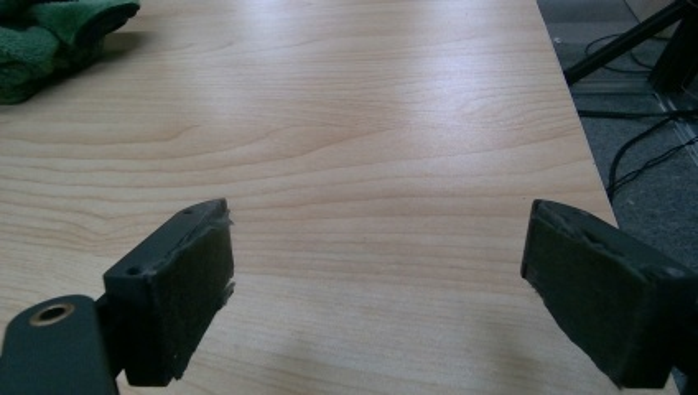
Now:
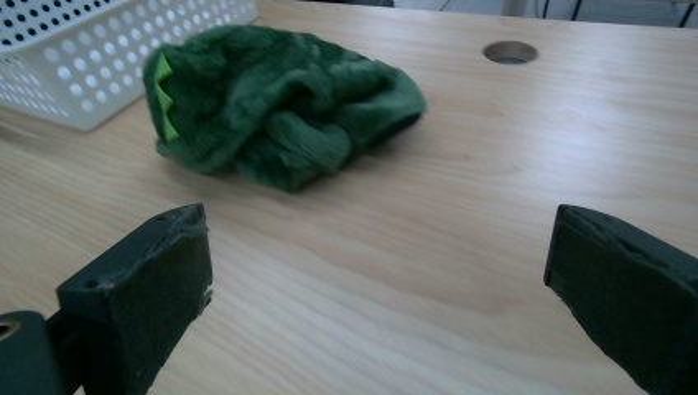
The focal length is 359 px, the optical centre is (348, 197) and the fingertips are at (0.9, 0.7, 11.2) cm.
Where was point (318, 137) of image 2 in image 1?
[10, 35]
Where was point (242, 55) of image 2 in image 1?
out of view
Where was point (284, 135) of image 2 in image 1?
out of view
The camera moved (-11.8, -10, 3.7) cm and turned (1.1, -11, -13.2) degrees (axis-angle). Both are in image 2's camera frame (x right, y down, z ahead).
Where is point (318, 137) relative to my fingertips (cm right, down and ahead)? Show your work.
Match in image 1: (10, 35)
Lens distortion: small
Without the rotation = (10, 35) rotated by (-1.1, 11, 13.2) degrees = (159, 8)
Parallax in x = 159 - 318 = -159 px
Pixels from centre = 159 - 348 = -189 px
Depth = (focal length * move right - pixels from centre * move ahead) / parallax = (359 * (-11.8) - (-189) * 3.7) / (-159) = (-4236.2 - (-699.3)) / (-159) = -3536.9 / (-159) = 22.2 cm
Right of the camera = (x - centre x) * depth / focal length = (318 - 348) * 22.2 / 359 = -1.9 cm
Down from the camera = (y - centre y) * depth / focal length = (137 - 197) * 22.2 / 359 = -3.7 cm
Offset = (right, down, depth) - fingertips = (-1.9, -3.7, 22.2) - (0.9, 0.7, 11.2) = (-2.8, -4.4, 11.0) cm
If I closed now, would that point be between the fingertips? no
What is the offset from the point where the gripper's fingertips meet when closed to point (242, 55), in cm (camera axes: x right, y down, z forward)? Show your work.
Match in image 1: out of view, so can't triangulate
Depth: about 23.3 cm
Right of the camera = (x - centre x) * depth / focal length = (242 - 348) * 23.3 / 359 = -6.9 cm
Down from the camera = (y - centre y) * depth / focal length = (55 - 197) * 23.3 / 359 = -9.2 cm
Offset = (right, down, depth) - fingertips = (-6.9, -9.2, 23.3) - (0.9, 0.7, 11.2) = (-7.8, -9.9, 12.1) cm
If I closed now, would that point be between the fingertips? no
